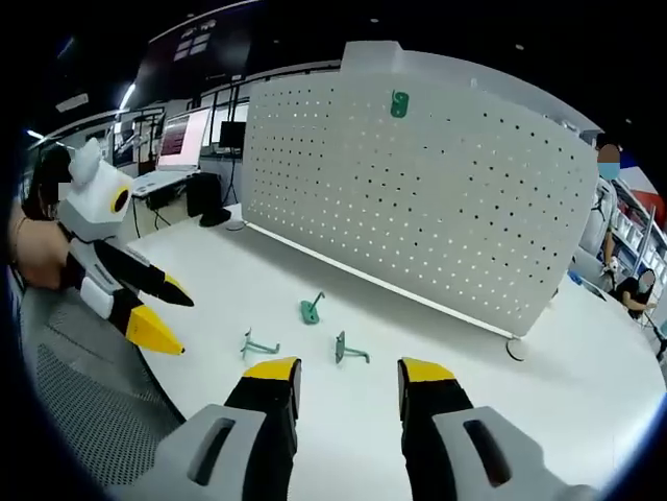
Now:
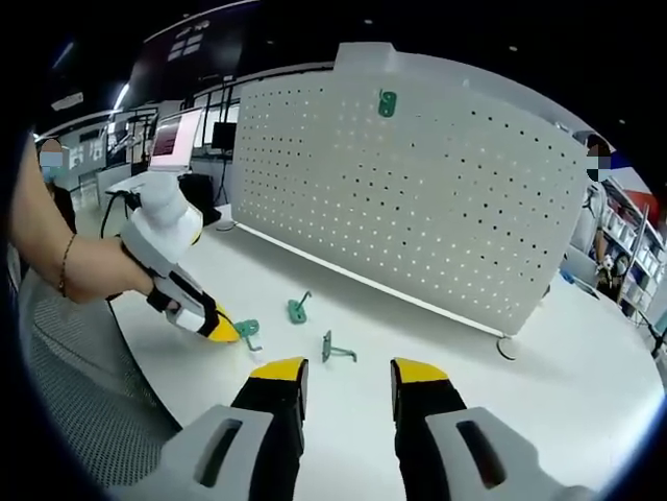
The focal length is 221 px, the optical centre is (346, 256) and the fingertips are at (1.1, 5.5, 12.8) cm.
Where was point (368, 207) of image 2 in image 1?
[380, 208]
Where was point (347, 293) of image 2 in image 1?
[360, 294]
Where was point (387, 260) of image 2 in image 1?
[399, 261]
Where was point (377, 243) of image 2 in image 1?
[389, 244]
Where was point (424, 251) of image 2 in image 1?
[436, 252]
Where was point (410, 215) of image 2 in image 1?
[422, 216]
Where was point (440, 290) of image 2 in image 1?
[451, 291]
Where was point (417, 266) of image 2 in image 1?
[428, 267]
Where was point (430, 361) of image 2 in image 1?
[438, 361]
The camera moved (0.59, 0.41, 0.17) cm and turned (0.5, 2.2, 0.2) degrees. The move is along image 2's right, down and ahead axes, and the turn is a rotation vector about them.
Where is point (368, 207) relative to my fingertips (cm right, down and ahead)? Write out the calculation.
Same point in image 1: (380, 208)
Lens distortion: small
Corrected for the turn = (380, 208) rotated by (-0.5, -2.2, -0.2) degrees = (371, 210)
Parallax in x = 371 - 368 = 3 px, too small to triangulate
Estimated depth: about 35.8 cm
Right of the camera: about 3.6 cm
Down from the camera: about -8.1 cm
From the fingertips = (right, down, depth) - fingertips = (3.6, -8.1, 35.8) - (1.1, 5.5, 12.8) = (2.5, -13.6, 23.0) cm
Between the fingers? no
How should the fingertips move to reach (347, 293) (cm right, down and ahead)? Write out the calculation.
Same point in image 1: (360, 294)
Lens distortion: small
Corrected for the turn = (360, 294) rotated by (-0.5, -2.2, -0.2) degrees = (352, 296)
Parallax in x = 352 - 347 = 5 px, too small to triangulate
Estimated depth: about 37.6 cm
Right of the camera: about 0.2 cm
Down from the camera: about 6.5 cm
From the fingertips = (right, down, depth) - fingertips = (0.2, 6.5, 37.6) - (1.1, 5.5, 12.8) = (-0.9, 1.0, 24.8) cm
Between the fingers? no
